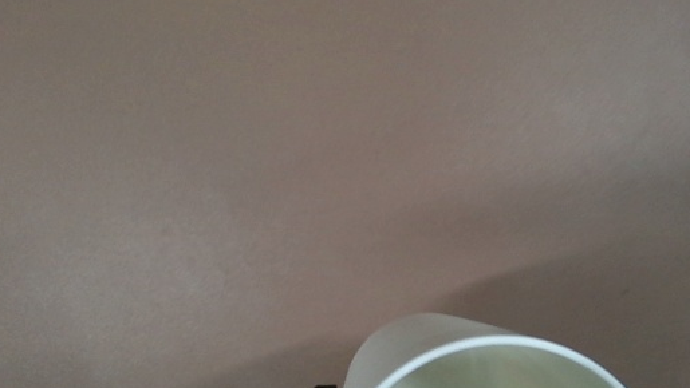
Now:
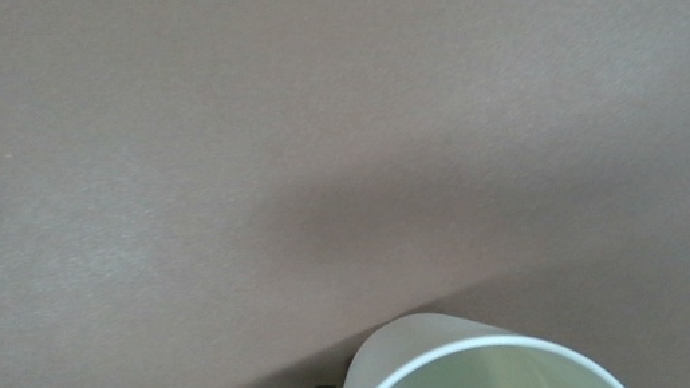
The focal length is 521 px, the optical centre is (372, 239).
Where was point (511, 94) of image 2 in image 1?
[430, 310]
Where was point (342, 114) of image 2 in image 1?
[307, 320]
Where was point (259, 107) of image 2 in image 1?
[250, 313]
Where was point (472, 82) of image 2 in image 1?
[401, 300]
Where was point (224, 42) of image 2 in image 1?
[230, 267]
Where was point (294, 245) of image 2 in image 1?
out of view
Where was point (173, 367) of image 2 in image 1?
out of view
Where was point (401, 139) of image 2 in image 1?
[347, 339]
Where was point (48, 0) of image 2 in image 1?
[120, 237]
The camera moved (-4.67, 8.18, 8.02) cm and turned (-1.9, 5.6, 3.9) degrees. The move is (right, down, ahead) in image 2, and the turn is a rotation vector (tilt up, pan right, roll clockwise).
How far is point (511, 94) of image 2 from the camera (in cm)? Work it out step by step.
Match in image 1: (430, 310)
Lens distortion: small
With the camera's turn undone = (430, 310) rotated by (1.9, -5.6, -3.9) degrees = (383, 290)
Parallax in y = 290 - 94 = 196 px
Pixels from centre = 290 - 239 = 51 px
Depth = (focal length * move down - pixels from centre * move ahead) / parallax = (521 * 8.18 - 51 * 8.02) / 196 = (4261.78 - 409.02) / 196 = 3852.76 / 196 = 19.7 cm
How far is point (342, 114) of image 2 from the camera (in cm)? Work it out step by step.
Match in image 1: (307, 320)
Lens distortion: small
With the camera's turn undone = (307, 320) rotated by (1.9, -5.6, -3.9) degrees = (260, 310)
Parallax in y = 310 - 114 = 196 px
Pixels from centre = 310 - 239 = 71 px
Depth = (focal length * move down - pixels from centre * move ahead) / parallax = (521 * 8.18 - 71 * 8.02) / 196 = (4261.78 - 569.42) / 196 = 3692.36 / 196 = 18.8 cm
